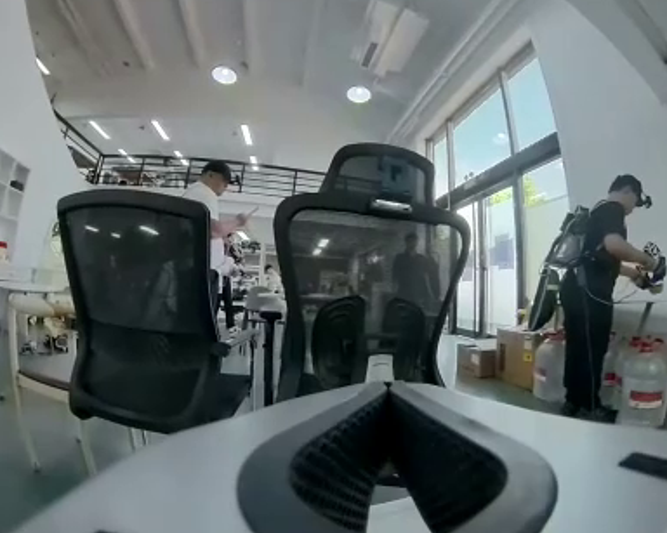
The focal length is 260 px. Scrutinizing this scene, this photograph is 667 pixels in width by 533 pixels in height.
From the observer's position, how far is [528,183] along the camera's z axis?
2.80m

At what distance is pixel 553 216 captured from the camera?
2.44 metres

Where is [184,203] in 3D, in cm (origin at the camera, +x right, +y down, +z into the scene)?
(-32.0, -12.9, 53.4)

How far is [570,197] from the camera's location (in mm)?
1917

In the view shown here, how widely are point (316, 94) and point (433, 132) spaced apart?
2723 millimetres

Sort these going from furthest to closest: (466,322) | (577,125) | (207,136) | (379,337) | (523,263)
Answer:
(207,136) > (466,322) > (523,263) > (577,125) > (379,337)

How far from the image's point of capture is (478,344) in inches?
89.26

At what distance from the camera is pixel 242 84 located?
16.173 ft

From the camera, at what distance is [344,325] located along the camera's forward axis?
0.68 m

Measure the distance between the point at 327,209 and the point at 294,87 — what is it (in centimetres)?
595.8

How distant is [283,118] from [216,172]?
4.45 metres

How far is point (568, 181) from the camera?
75.58 inches

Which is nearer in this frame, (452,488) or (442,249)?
(452,488)

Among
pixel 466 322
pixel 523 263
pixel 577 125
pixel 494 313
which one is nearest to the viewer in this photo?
pixel 577 125

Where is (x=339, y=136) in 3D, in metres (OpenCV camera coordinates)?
(0.069, -2.977, 5.651)

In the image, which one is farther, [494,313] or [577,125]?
[494,313]

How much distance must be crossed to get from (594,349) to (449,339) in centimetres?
278.6

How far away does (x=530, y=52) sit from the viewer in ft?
7.92

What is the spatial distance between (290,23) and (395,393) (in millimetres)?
5637

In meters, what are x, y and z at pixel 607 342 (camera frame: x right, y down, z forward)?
(1.558, 0.478, 1.005)

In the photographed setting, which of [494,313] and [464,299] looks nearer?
[494,313]

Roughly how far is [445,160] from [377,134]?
6.209 feet

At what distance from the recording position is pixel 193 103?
16.058ft
